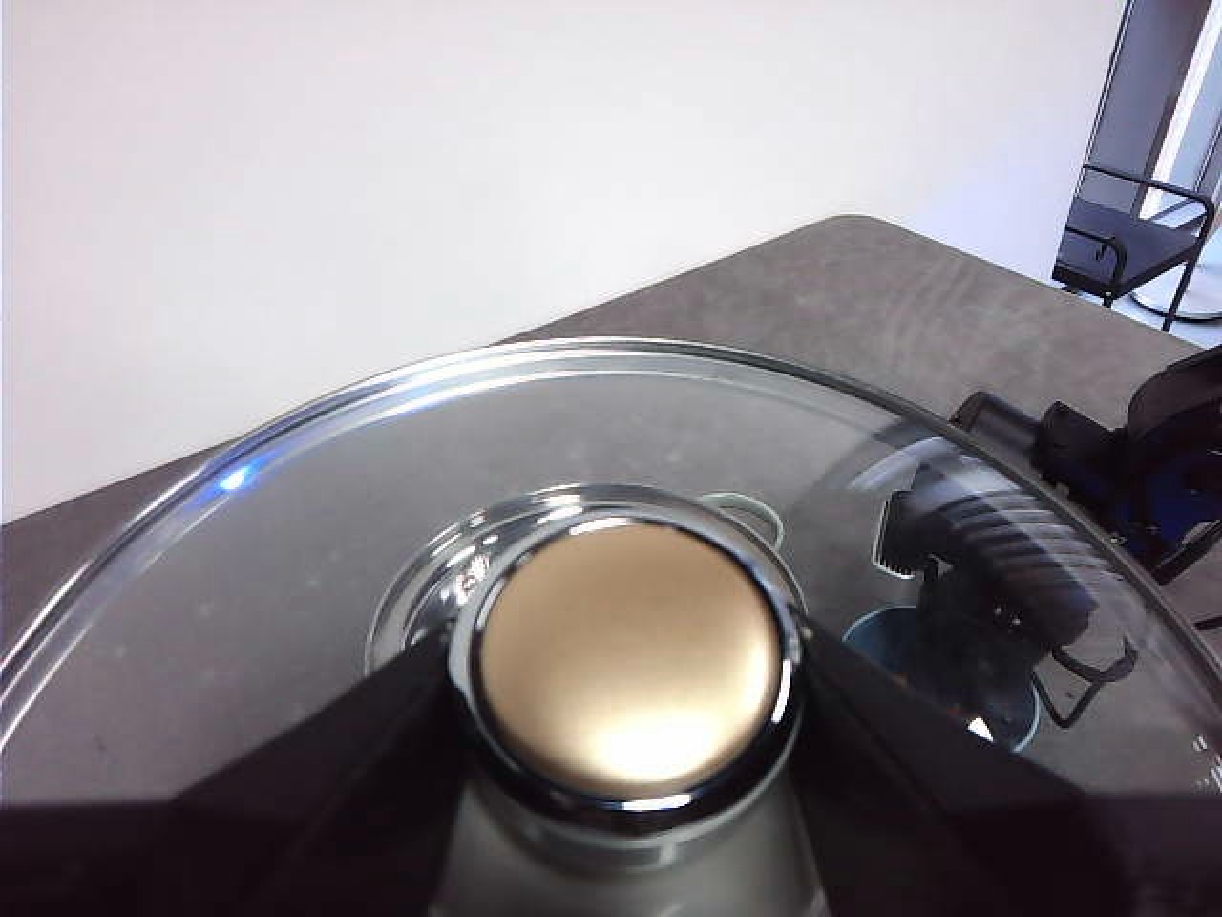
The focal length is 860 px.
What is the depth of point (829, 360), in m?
0.951
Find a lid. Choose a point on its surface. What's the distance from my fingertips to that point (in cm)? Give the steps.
Where the fingertips would meet: at (624, 634), depth ~ 13.3 cm
Lid: at (281, 572), depth ~ 18.3 cm
Forward = object depth - fingertip depth = 18.3 - 13.3 = 5.0 cm
Right of the fingertips ~ -7.2 cm
Down from the fingertips ~ -0.3 cm
Total distance = sqrt(forward**2 + right**2 + down**2) = sqrt(5.0**2 + (-7.2)**2 + (-0.3)**2) = 8.8 cm
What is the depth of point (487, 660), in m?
0.097
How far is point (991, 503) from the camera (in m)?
0.188
